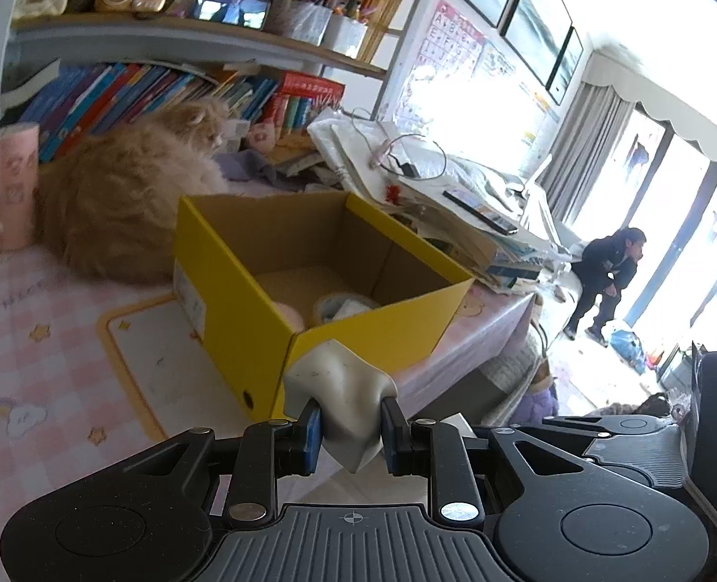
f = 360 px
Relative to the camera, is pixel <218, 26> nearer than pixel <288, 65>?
yes

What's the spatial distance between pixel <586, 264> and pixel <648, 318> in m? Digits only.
1.56

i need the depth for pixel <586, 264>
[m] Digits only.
2.38

